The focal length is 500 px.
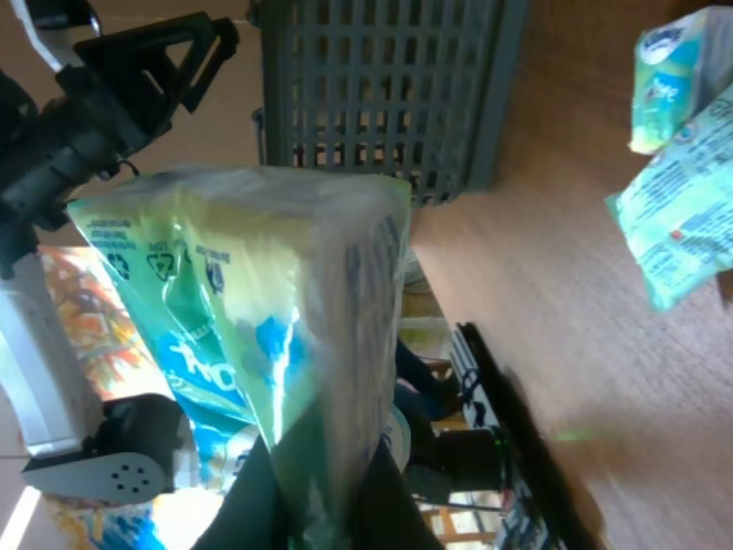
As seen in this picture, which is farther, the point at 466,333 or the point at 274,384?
the point at 466,333

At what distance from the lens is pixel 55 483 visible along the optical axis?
431 mm

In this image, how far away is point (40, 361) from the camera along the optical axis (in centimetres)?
40.1

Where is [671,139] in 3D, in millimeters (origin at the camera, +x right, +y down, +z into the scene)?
(168, -75, 290)

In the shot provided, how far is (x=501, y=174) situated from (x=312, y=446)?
0.57 metres

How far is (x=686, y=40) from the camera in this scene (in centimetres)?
29.8

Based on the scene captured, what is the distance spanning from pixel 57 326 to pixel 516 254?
46.8cm

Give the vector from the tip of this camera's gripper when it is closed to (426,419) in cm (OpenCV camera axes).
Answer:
(7.0, 11.3, 42.1)

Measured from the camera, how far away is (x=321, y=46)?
1.659 ft

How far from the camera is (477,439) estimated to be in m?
0.53

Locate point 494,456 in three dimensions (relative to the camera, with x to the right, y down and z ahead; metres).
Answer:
(0.129, 0.186, 0.522)

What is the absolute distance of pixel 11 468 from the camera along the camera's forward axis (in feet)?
7.12

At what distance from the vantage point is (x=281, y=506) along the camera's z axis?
6.9 centimetres

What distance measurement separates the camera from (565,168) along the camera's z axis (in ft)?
1.53

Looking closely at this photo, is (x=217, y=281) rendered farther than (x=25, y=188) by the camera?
No

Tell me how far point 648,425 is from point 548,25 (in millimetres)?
370

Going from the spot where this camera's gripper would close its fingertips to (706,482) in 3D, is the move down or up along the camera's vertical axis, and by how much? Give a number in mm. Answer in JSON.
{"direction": "down", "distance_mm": 92}

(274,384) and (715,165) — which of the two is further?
(715,165)

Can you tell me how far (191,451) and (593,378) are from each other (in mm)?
366

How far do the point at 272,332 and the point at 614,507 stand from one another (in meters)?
0.43

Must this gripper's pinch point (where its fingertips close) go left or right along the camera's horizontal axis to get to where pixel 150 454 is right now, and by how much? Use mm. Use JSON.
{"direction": "left", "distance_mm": 189}

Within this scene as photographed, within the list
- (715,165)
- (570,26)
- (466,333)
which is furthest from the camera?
(466,333)

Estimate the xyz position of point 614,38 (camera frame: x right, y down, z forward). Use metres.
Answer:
(0.191, -0.183, 0.400)

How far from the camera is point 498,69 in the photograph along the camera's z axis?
0.56 metres

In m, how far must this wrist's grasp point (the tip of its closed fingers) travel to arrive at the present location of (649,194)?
0.28

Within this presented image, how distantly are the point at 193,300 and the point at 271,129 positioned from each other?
47.5 centimetres

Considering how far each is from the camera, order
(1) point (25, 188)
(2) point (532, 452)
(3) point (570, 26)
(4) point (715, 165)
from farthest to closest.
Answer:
(2) point (532, 452) → (3) point (570, 26) → (1) point (25, 188) → (4) point (715, 165)
